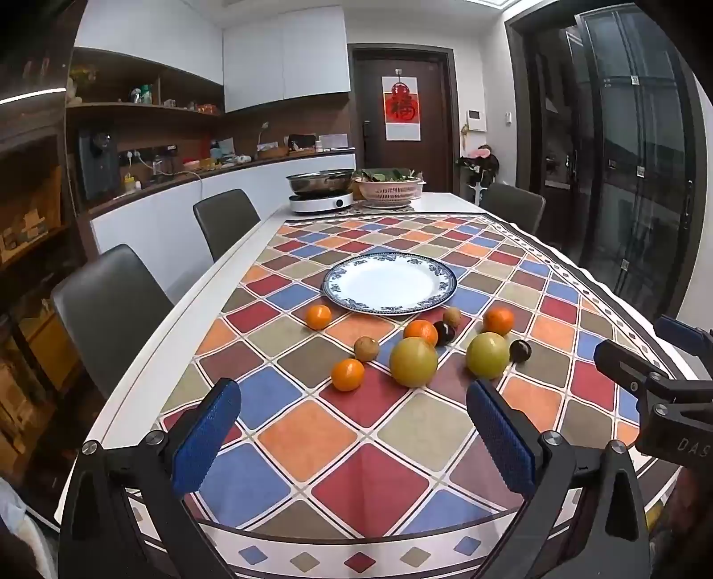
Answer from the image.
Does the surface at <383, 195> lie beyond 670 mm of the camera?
yes

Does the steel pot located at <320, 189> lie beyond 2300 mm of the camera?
no

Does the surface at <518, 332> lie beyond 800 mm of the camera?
no

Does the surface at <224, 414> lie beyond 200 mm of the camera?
no

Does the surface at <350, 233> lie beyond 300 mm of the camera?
yes

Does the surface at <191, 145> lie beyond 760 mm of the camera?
yes

